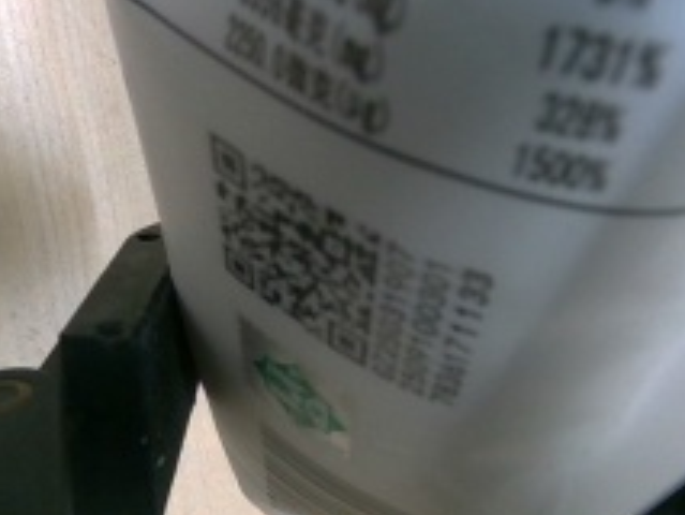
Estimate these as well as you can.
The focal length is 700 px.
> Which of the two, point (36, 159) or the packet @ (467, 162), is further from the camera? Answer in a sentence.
Comparing how far point (36, 159) and the packet @ (467, 162) are from the camera, the farther is point (36, 159).
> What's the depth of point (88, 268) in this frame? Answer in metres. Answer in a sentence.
The camera is separated from point (88, 268) by 0.158 m.
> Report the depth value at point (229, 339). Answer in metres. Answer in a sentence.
Point (229, 339) sits 0.075 m from the camera.
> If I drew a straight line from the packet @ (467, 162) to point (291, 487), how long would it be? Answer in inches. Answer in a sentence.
Point (291, 487) lies at a distance from the packet @ (467, 162) of about 2.3 in.
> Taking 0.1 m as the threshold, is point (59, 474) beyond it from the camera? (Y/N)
N.
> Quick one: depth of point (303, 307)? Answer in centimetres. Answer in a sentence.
Point (303, 307) is at a depth of 6.2 cm.
